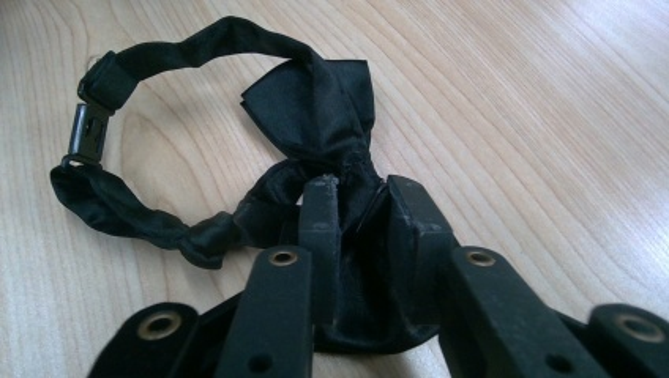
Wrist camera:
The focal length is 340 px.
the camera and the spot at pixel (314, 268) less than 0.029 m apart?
no
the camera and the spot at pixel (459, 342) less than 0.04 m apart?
no
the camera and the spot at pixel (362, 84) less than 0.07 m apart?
no
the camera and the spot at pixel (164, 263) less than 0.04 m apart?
no
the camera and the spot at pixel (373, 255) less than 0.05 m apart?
no
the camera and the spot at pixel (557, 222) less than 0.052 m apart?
no
